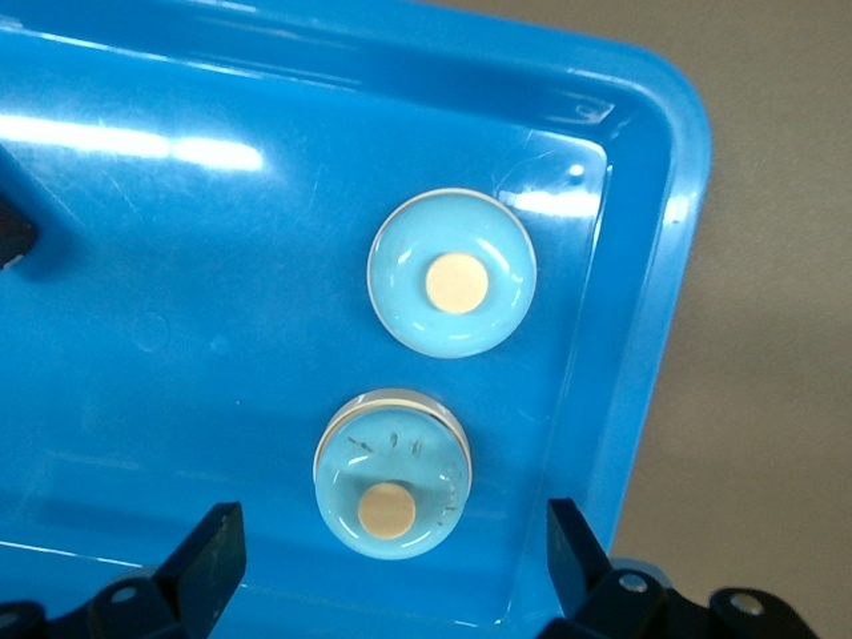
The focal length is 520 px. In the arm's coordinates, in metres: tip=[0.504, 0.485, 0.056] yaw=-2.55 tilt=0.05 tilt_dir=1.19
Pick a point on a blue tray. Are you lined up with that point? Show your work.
Blue tray: pixel (671, 266)
Going straight down, the gripper lands at: (398, 491)
Error right in the picture ≈ 0.093 m
Error up in the picture ≈ 0.075 m
Picture right, in the arm's axes = (cos(yaw), sin(yaw)) = (cos(-2.55), sin(-2.55)) = (-0.830, -0.558)
Picture up, in the arm's axes = (-sin(yaw), cos(yaw)) = (0.558, -0.830)
Move = error right × picture right + error up × picture up = 0.093 × (-0.830, -0.558) + 0.075 × (0.558, -0.830) = (-0.035, -0.114) m
Target = tip + move = (0.504, 0.485) + (-0.035, -0.114) = (0.469, 0.371) m
Length of the move = √((-0.035)² + (-0.114)²) = 0.119 m
Lined up (within 0.02 m)? 0.119 ≥ 0.02, so no
